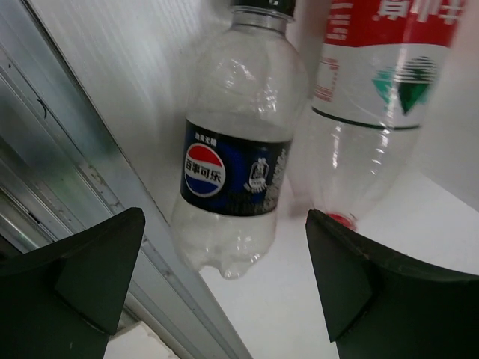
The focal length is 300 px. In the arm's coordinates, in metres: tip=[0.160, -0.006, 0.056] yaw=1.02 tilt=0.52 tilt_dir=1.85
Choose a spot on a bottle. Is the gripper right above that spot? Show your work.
Bottle: pixel (251, 87)
Spot straight below the gripper: (223, 215)
Error right in the picture ≈ 0.018 m
Error up in the picture ≈ 0.060 m
Picture right, in the arm's axes = (cos(yaw), sin(yaw)) = (cos(1.02), sin(1.02)) = (0.523, 0.852)
Picture up, in the arm's axes = (-sin(yaw), cos(yaw)) = (-0.852, 0.523)
Move = error right × picture right + error up × picture up = 0.018 × (0.523, 0.852) + 0.060 × (-0.852, 0.523) = (-0.042, 0.047) m
Target = tip + move = (0.160, -0.006) + (-0.042, 0.047) = (0.118, 0.041) m
Length of the move = √((-0.042)² + 0.047²) = 0.063 m
Lined up (within 0.02 m)? 0.063 ≥ 0.02, so no
